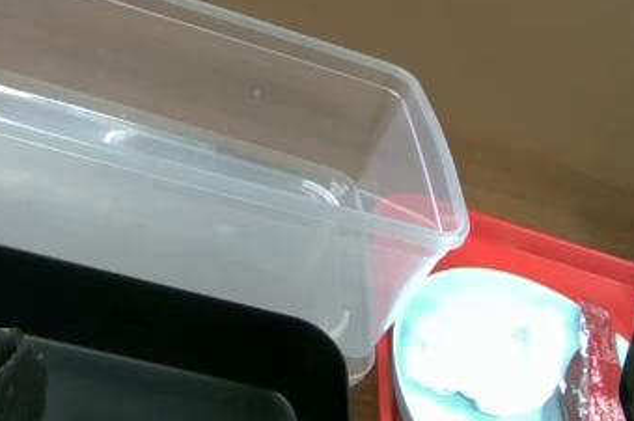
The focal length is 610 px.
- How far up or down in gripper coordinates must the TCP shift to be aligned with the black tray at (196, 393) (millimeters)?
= 148 down
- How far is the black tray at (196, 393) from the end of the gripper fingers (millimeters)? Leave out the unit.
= 203
